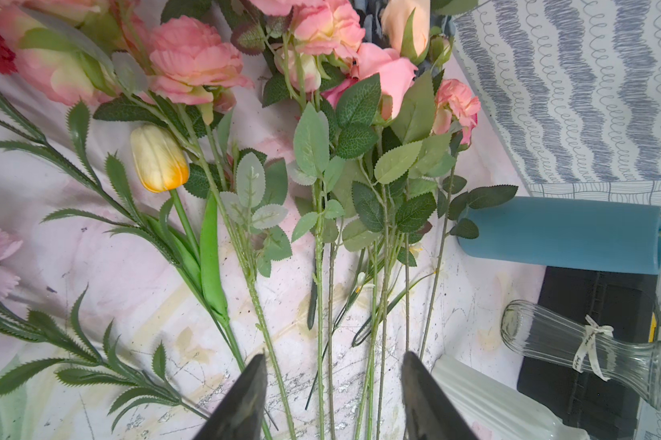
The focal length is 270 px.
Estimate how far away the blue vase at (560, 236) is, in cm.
33.0
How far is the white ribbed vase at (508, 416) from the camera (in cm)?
33.0
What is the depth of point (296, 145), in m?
0.21
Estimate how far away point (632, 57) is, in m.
0.35
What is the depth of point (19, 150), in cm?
16.7
